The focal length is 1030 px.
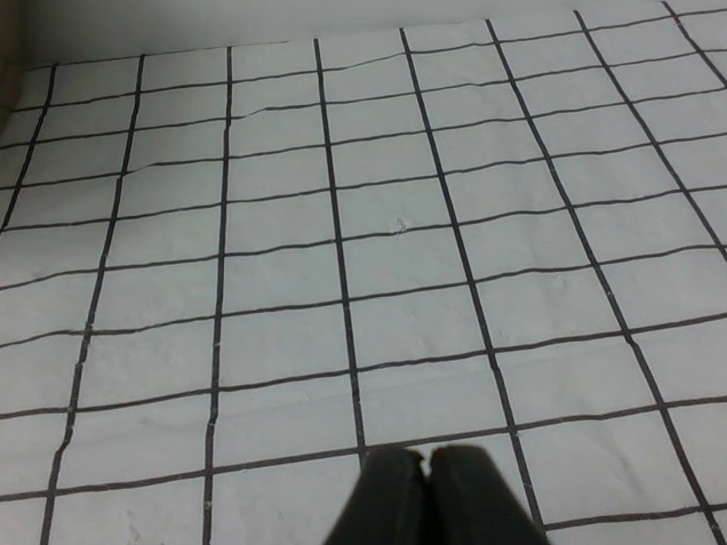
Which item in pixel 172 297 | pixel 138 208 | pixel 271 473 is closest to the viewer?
pixel 271 473

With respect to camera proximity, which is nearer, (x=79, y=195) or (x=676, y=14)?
(x=79, y=195)

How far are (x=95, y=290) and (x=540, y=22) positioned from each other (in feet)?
0.949

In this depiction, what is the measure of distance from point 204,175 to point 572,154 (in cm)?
16.5

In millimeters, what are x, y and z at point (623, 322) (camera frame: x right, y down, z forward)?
(91, 18, 362)

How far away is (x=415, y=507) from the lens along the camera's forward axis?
0.099 m

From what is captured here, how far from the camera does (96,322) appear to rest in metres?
0.394

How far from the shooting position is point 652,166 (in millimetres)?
437

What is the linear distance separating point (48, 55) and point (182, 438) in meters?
0.318

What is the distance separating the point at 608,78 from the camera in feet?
1.651

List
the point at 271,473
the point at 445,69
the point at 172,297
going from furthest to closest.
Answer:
the point at 445,69 > the point at 172,297 > the point at 271,473

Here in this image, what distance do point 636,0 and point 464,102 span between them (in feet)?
0.453

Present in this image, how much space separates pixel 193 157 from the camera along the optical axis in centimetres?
48.6

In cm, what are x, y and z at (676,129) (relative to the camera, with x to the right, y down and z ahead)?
(14.0, -6.4, 45.9)

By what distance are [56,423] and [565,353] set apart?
6.79 inches

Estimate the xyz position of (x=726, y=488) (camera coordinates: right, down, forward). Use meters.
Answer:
(0.105, 0.062, 0.298)

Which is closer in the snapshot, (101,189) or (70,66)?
(101,189)

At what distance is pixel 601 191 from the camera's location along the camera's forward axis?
42.7 centimetres

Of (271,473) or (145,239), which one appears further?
(145,239)

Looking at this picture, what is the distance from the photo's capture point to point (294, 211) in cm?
43.9

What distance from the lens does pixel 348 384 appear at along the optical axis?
1.153ft

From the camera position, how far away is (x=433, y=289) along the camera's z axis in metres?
0.387

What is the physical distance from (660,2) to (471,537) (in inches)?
20.56
